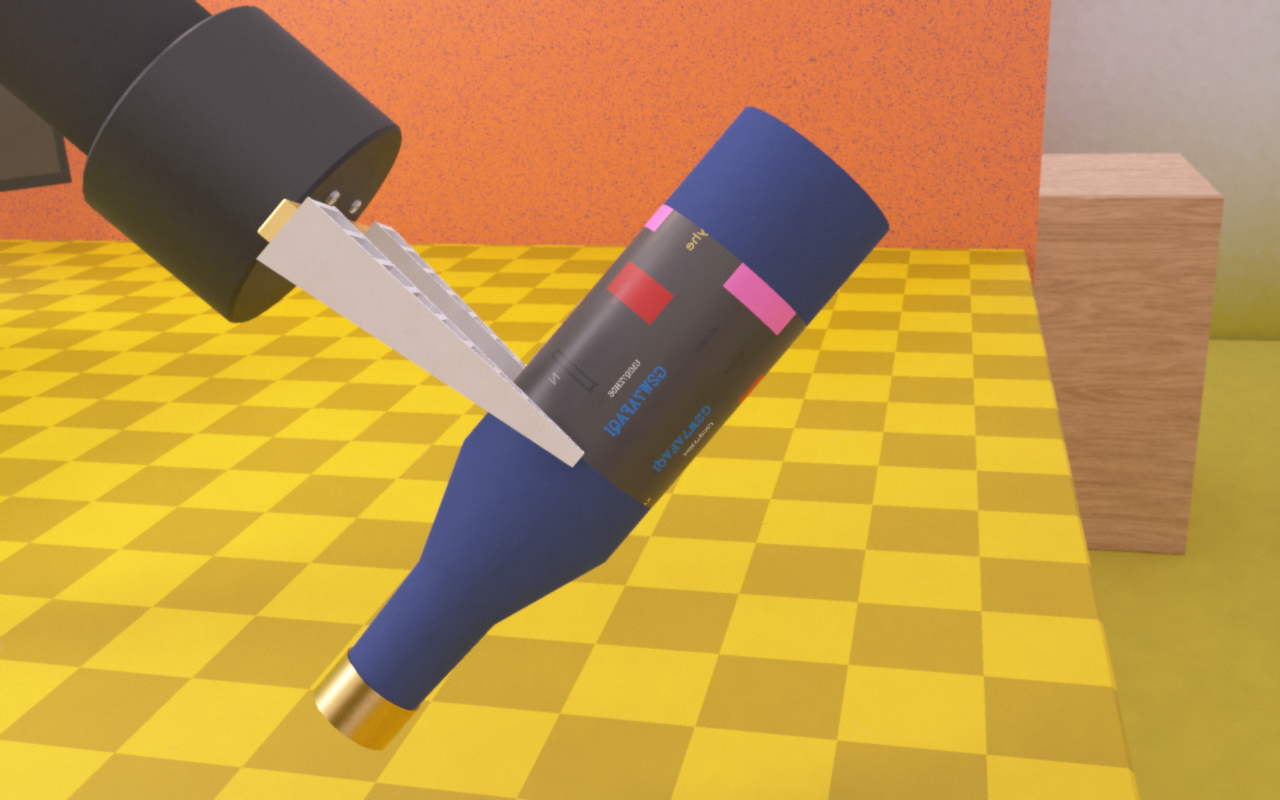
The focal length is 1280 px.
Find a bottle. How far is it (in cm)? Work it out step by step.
Position in the image: (617, 405)
Opposite edges: (338, 730), (828, 156)
Span in the image = sqrt((828 - 338)^2 + (730 - 156)^2) = 755 px
Physical span: about 23.1 cm
Distance = focal length * physical span / span in the image = 1280 * 23.1 / 755 = 39.2 cm
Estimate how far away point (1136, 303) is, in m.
2.06
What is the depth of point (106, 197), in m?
0.38
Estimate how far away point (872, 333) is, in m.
0.98
